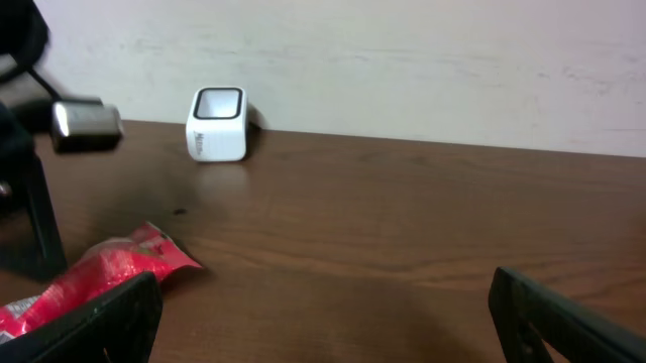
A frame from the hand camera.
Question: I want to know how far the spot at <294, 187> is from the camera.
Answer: 45.1 centimeters

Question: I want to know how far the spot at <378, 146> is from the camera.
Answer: 56.6 centimeters

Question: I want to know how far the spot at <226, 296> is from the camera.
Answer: 29.1 centimeters

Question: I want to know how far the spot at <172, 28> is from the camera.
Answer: 55.2 centimeters

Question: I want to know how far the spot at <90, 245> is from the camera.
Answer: 34.4 centimeters

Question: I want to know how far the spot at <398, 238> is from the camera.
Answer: 36.3 centimeters

